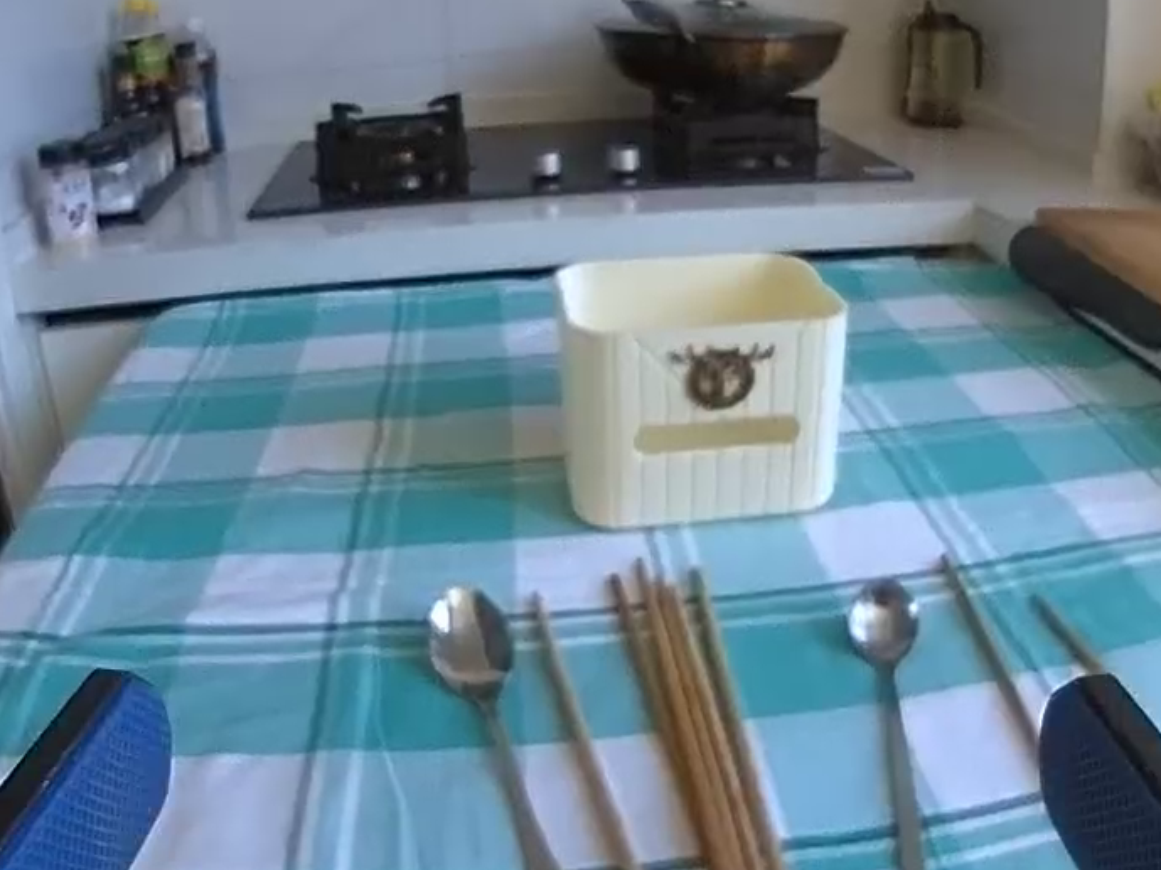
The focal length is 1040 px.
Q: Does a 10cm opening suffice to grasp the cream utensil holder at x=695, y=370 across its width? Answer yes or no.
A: No.
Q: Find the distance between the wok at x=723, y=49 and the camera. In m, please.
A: The camera is 1.150m from the wok at x=723, y=49.
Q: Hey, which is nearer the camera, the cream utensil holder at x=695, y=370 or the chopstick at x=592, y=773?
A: The chopstick, I think.
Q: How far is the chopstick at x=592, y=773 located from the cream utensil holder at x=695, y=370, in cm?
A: Best guess: 23.3cm.
